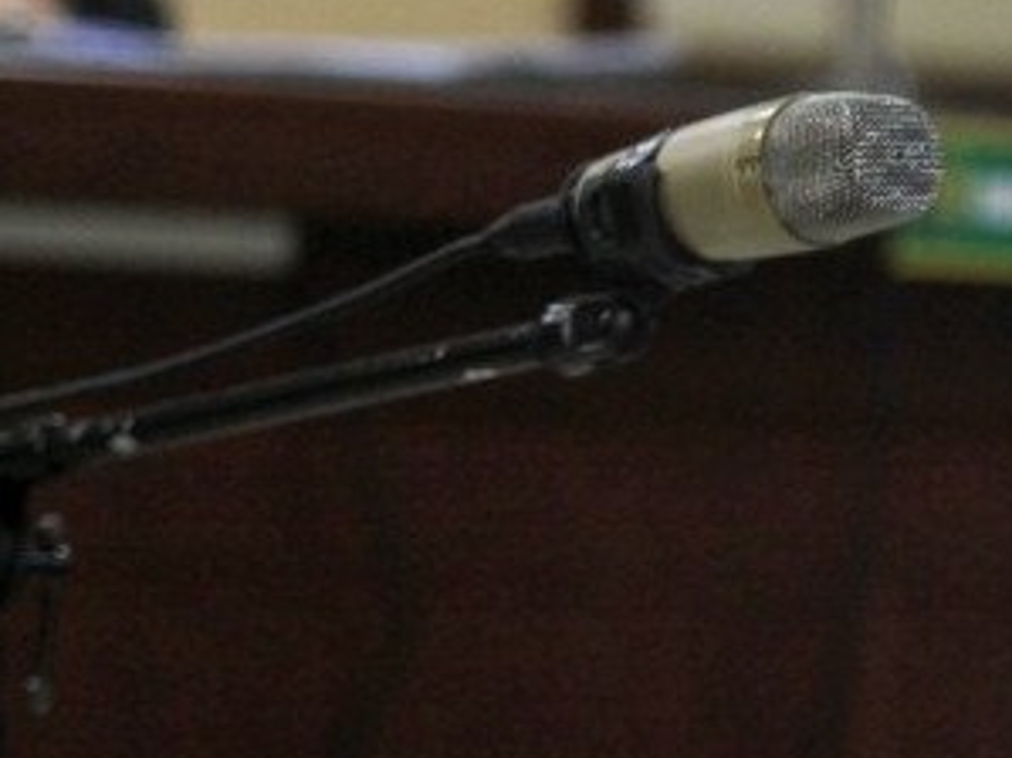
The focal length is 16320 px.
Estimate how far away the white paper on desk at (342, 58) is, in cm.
580.3
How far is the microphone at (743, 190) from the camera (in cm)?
475.7
